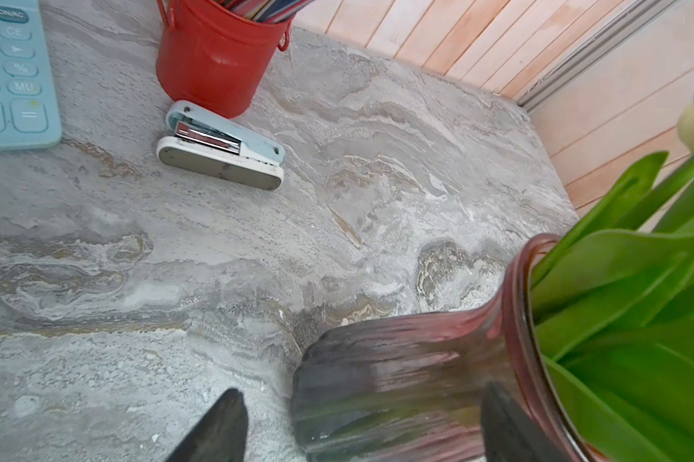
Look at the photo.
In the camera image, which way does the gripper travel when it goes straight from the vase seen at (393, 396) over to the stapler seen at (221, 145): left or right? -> Left
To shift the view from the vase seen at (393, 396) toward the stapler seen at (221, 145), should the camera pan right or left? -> Left
